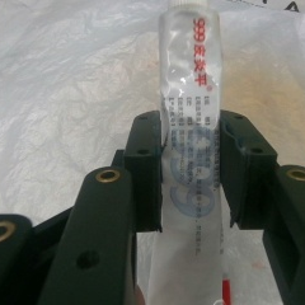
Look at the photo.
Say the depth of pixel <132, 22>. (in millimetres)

About 213 mm.

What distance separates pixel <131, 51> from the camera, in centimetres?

About 19.4 cm.

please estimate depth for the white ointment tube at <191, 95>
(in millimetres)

About 85 mm.

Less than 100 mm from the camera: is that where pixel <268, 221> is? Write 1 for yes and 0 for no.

1

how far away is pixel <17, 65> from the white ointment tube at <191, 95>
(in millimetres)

About 146 mm.

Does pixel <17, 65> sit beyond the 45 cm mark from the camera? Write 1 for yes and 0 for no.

0

